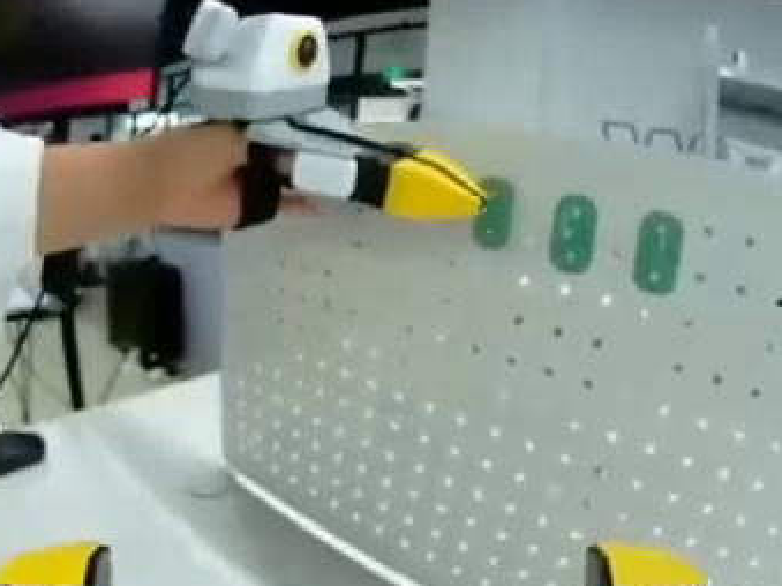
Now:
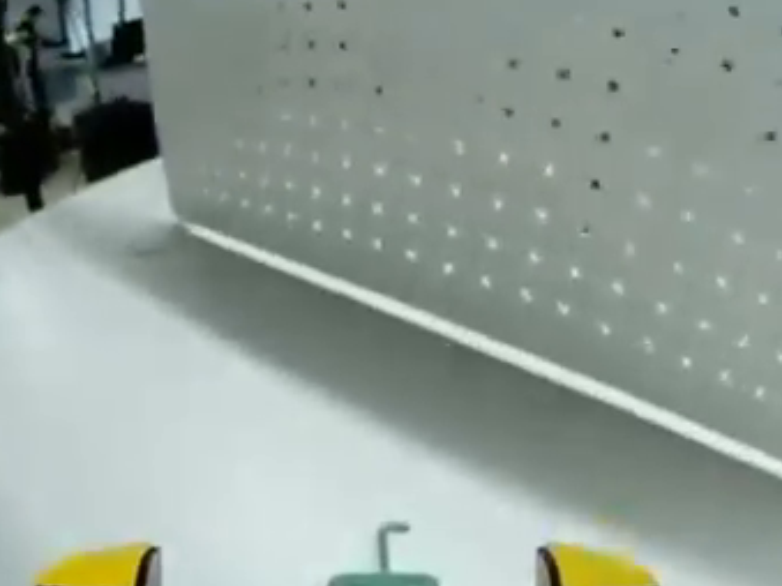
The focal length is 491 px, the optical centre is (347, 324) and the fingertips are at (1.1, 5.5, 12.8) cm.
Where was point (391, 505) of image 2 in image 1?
out of view
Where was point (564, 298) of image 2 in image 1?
[552, 580]
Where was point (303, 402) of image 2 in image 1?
out of view
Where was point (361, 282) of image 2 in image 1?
[387, 561]
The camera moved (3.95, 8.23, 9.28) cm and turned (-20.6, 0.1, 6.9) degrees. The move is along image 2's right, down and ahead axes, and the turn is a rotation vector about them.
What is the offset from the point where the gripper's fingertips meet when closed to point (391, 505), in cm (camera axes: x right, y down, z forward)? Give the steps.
Same point in image 1: out of view, so can't triangulate
Depth ≈ 22.2 cm
Right of the camera ≈ 2.1 cm
Down from the camera ≈ 8.6 cm
From the fingertips = (right, down, depth) − fingertips = (2.1, 8.6, 22.2) − (1.1, 5.5, 12.8) = (1.0, 3.1, 9.4) cm
Between the fingers? no
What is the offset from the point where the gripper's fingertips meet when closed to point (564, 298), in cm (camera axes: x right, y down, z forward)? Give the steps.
Same point in image 1: (552, 580)
Lens distortion: too large to triangulate
Depth ≈ 25.5 cm
Right of the camera ≈ 12.1 cm
Down from the camera ≈ -1.4 cm
From the fingertips = (right, down, depth) − fingertips = (12.1, -1.4, 25.5) − (1.1, 5.5, 12.8) = (11.0, -6.9, 12.7) cm
Between the fingers? no
